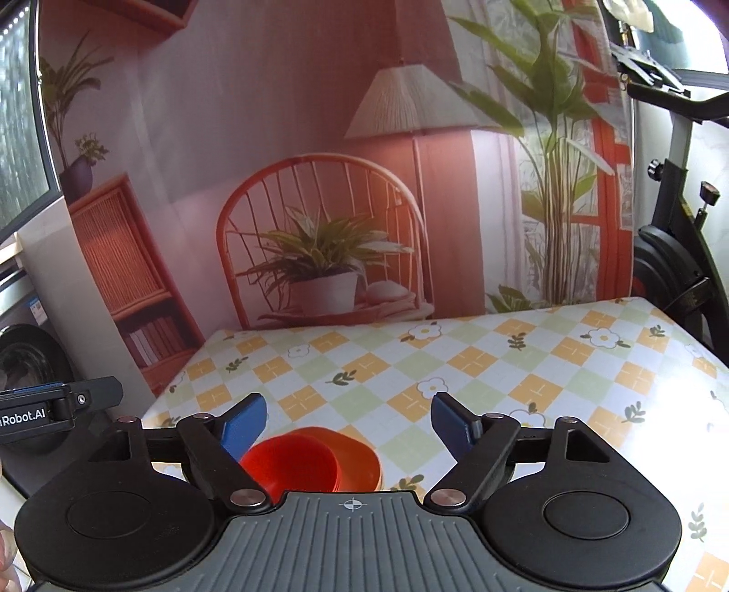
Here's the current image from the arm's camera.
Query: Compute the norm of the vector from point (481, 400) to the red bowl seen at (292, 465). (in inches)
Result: ~10 inches
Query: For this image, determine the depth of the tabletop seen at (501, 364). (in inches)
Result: Roughly 18 inches.
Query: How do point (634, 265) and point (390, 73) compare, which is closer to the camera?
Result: Point (390, 73) is closest.
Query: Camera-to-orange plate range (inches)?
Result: Approximately 13 inches.
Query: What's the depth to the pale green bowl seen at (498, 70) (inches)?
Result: I can't tell, because I don't see any pale green bowl.
